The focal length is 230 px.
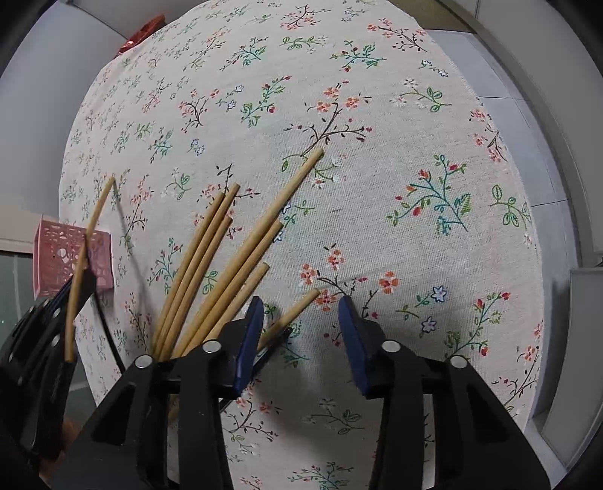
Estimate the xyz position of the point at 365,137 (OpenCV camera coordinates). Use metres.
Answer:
(0.038, -0.066, 0.126)

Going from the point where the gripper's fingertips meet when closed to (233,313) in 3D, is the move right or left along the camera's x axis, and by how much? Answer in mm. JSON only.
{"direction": "left", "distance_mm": 46}

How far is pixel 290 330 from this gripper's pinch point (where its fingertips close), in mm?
15

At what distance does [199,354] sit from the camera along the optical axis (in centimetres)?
7.1

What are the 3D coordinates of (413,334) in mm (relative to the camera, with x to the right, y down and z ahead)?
(61, 47, 109)

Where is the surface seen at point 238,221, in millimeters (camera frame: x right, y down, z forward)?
(-41, -16, 148)

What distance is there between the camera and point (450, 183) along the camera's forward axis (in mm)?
108

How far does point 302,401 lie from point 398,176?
14.8 cm

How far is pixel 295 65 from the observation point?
0.482 ft

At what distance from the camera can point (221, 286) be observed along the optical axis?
145 millimetres

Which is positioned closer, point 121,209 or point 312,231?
point 312,231

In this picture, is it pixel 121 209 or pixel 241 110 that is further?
pixel 121 209

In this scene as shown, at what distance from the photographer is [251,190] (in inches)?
5.80

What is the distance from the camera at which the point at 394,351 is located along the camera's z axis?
7.4 cm

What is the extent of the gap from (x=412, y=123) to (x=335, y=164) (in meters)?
0.057

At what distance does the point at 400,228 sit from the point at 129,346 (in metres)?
0.273

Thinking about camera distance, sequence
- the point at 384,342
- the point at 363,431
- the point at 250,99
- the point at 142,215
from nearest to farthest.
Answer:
the point at 384,342 → the point at 363,431 → the point at 250,99 → the point at 142,215

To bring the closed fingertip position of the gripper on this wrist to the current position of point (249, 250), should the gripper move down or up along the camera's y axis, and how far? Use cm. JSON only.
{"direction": "up", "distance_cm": 3.4}

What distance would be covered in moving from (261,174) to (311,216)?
0.151 feet

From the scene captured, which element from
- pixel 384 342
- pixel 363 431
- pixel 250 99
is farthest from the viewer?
pixel 250 99

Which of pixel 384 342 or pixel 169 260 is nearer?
pixel 384 342

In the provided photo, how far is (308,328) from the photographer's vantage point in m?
0.127

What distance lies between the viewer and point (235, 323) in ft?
0.307

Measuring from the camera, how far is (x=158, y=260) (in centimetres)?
17.2

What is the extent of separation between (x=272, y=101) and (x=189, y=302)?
0.164 metres

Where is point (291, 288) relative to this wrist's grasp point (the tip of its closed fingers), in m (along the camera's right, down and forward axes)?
(-0.007, -0.012, 0.003)

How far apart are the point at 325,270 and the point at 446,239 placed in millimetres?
70
